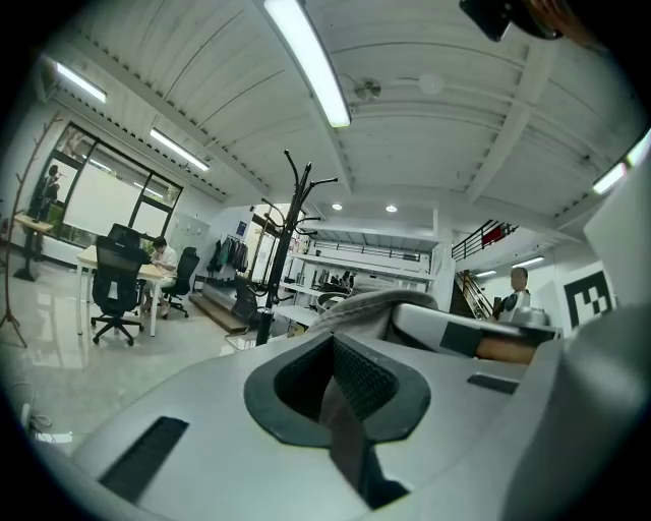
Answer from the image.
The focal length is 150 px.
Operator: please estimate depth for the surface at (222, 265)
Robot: The camera is 3.70 meters from the surface at (222, 265).
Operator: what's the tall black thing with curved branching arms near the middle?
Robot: a coat rack
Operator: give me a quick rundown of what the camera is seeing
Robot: A fisheye view of a bright workshop or office with a grey device up close, a black coat rack behind it, and a person seated at a table with black office chairs on the left.
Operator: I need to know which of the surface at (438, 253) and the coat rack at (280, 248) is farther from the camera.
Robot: The surface at (438, 253), it's more distant.
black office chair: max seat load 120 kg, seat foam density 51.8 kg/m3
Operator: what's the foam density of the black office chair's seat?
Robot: The seat foam density is 51.8 kg/m3.
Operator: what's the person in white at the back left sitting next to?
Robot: The person is sitting next to a light-topped table.
